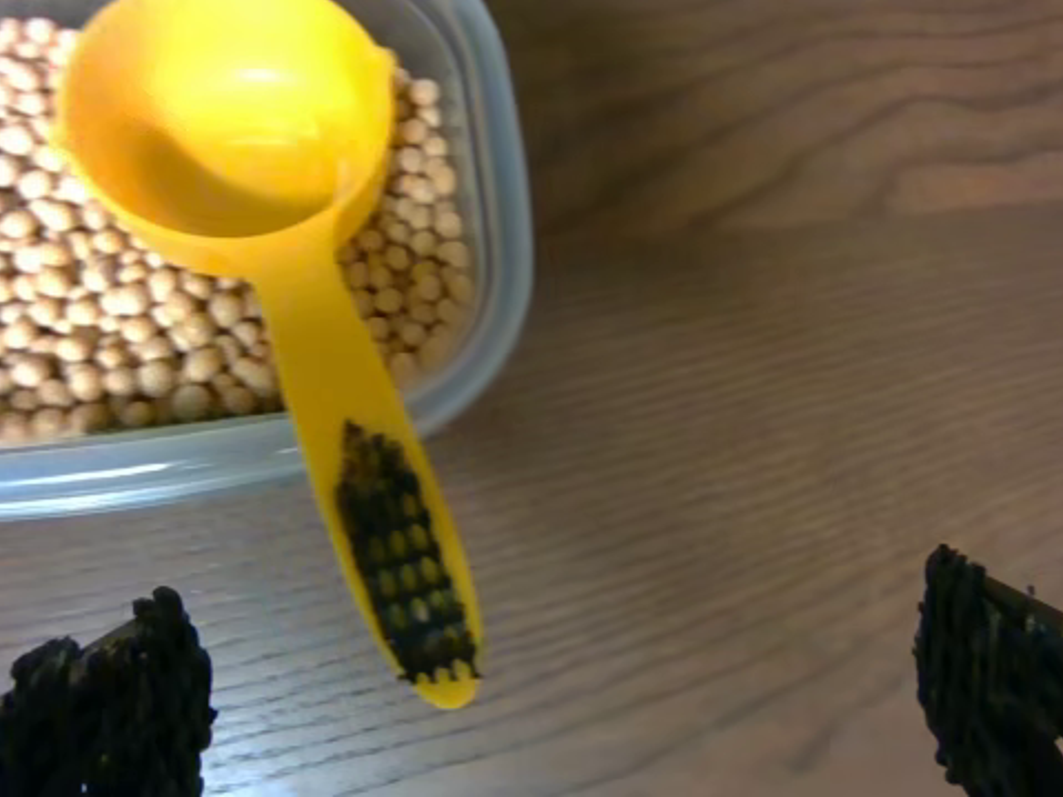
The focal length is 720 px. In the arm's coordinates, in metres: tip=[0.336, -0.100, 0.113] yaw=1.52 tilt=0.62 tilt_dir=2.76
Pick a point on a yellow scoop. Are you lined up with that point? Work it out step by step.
Yellow scoop: pixel (223, 132)
Going straight down, the gripper lands at: (489, 613)
Offset right in the image ≈ -0.058 m
Offset up in the image ≈ 0.102 m
Image right, in the arm's axes = (cos(yaw), sin(yaw)) = (cos(1.52), sin(1.52)) = (0.051, 0.999)
Image up, in the arm's axes = (-sin(yaw), cos(yaw)) = (-0.999, 0.051)
Move = offset right × image right + offset up × image up = -0.058 × (0.051, 0.999) + 0.102 × (-0.999, 0.051) = (-0.105, -0.053) m
New position = tip + move = (0.336, -0.100) + (-0.105, -0.053) = (0.231, -0.153) m
Length of the move = √((-0.105)² + (-0.053)²) = 0.118 m
Lined up (within 0.02 m)? 0.118 ≥ 0.02, so no
